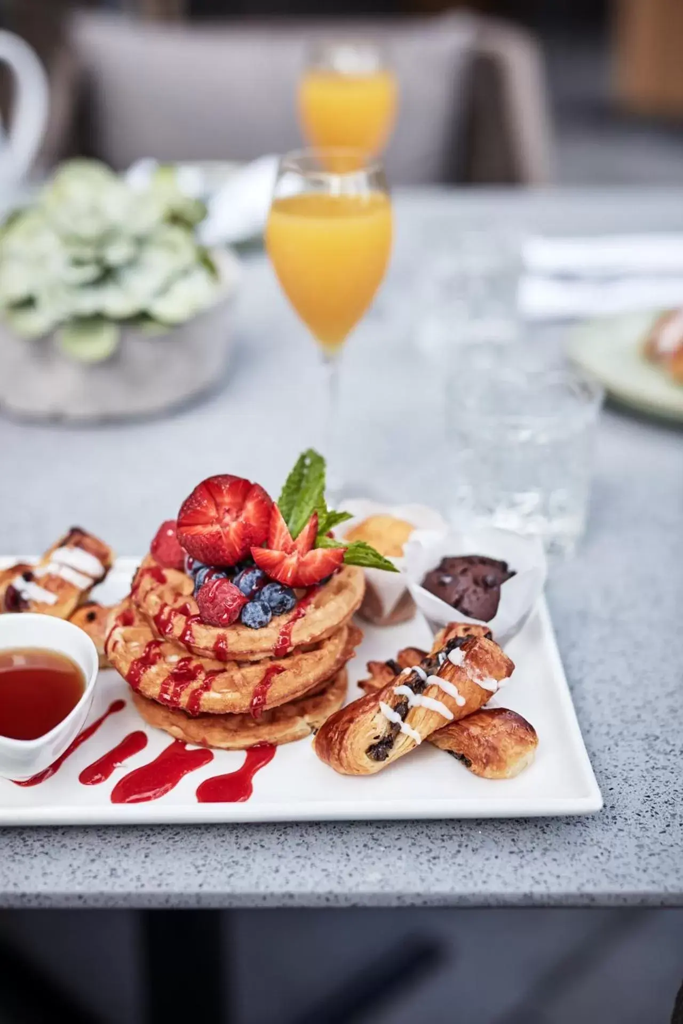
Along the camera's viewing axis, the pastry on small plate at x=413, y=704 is 66 cm out.
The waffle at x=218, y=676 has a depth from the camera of 67 cm.
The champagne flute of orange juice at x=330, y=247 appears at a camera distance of 86 cm.
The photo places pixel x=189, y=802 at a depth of 65 cm.
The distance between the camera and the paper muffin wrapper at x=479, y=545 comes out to 75 cm.
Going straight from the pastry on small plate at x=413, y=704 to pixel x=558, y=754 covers 7 cm.
